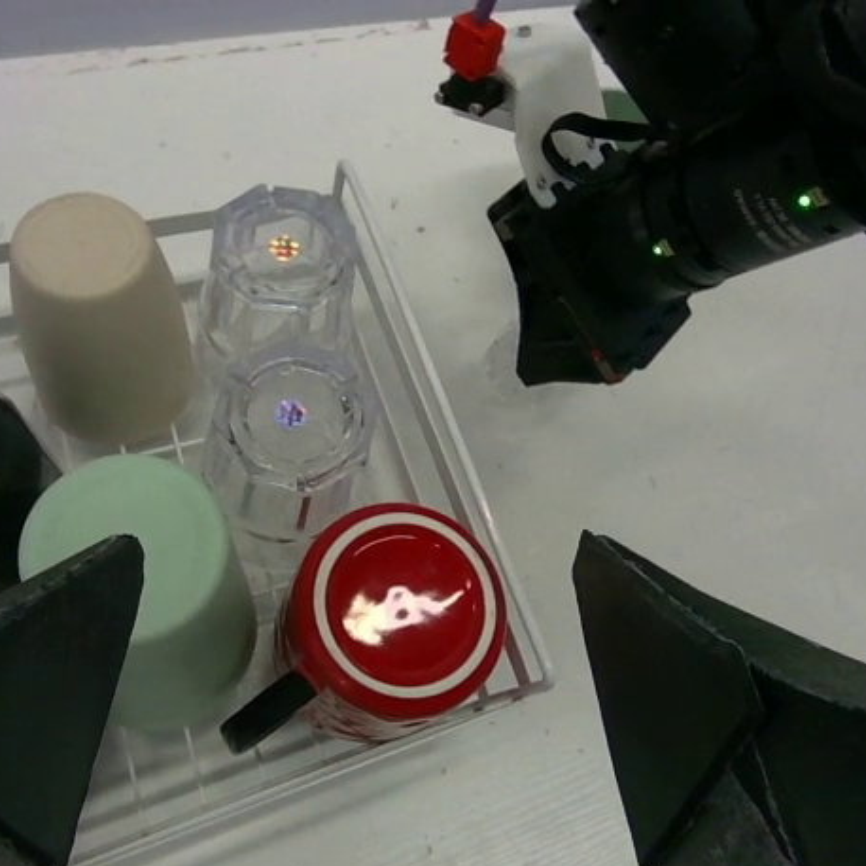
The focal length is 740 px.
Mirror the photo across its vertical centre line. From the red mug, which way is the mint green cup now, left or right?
right
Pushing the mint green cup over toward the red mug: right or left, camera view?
right
